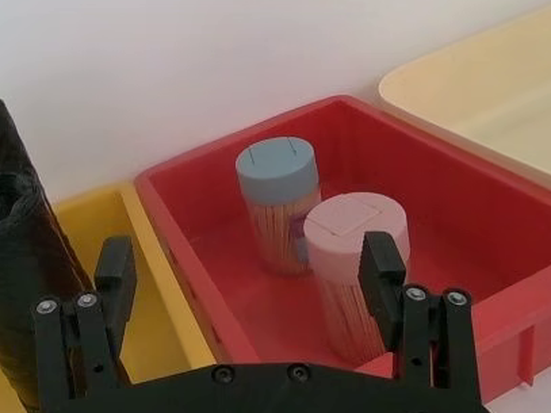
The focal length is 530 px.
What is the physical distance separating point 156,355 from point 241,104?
196 mm

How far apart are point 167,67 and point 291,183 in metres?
0.12

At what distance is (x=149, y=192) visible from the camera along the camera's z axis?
0.37m

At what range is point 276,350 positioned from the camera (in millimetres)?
326

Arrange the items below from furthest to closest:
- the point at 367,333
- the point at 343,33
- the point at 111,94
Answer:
the point at 343,33 > the point at 111,94 > the point at 367,333

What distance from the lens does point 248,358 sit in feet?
0.78

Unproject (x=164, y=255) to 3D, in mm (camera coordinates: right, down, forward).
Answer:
(-65, 28, 309)

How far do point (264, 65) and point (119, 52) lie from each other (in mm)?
113

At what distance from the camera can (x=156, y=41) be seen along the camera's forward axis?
359 millimetres

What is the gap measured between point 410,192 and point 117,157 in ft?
0.70

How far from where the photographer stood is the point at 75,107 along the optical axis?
34.8cm

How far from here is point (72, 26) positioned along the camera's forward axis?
12.95 inches

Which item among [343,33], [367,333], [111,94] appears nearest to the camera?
[367,333]

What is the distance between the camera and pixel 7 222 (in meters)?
0.17

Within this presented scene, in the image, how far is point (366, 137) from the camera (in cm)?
41.9

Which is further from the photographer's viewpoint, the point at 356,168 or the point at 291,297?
the point at 356,168

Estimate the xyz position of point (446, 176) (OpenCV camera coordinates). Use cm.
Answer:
(10.9, -1.9, 35.3)

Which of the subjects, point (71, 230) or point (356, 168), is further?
point (356, 168)

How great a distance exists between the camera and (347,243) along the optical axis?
0.27m

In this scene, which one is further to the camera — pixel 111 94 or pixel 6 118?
pixel 111 94

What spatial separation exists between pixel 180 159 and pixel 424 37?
0.804ft

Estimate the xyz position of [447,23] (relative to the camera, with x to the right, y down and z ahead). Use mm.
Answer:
(152, -163, 483)

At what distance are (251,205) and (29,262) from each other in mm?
188
